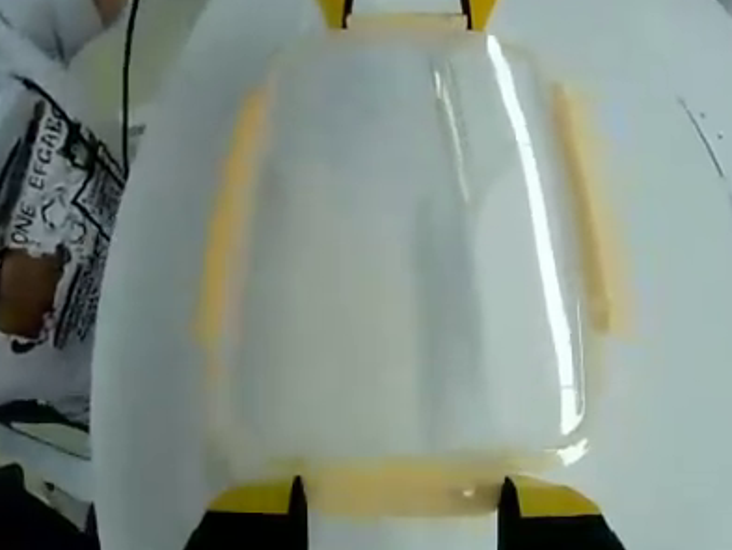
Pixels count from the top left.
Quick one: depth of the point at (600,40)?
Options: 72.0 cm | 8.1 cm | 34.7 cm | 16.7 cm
34.7 cm
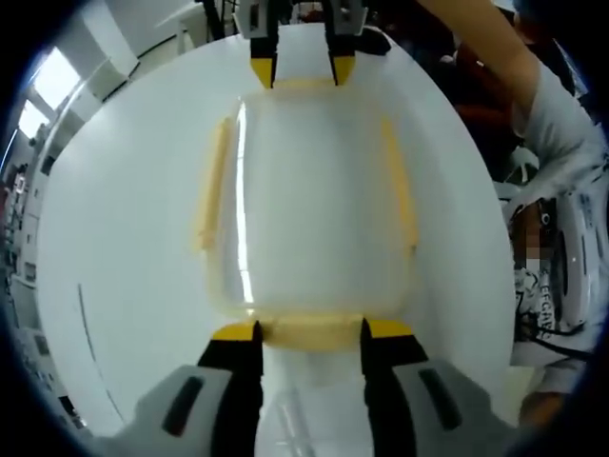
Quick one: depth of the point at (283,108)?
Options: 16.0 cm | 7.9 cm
16.0 cm
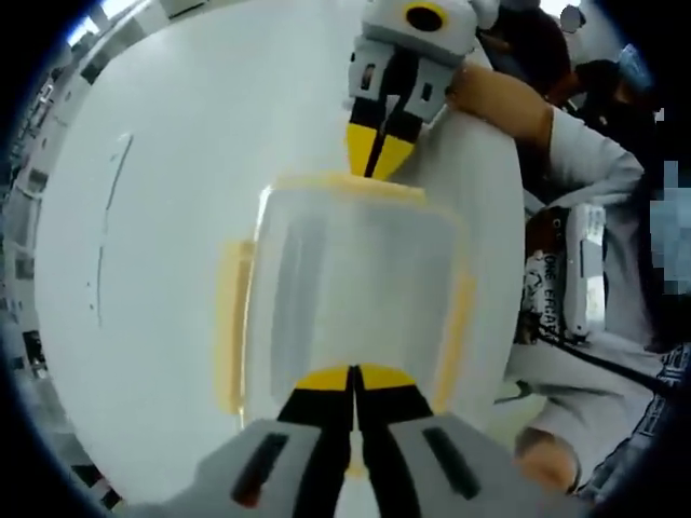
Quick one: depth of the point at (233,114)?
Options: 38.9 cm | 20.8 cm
20.8 cm
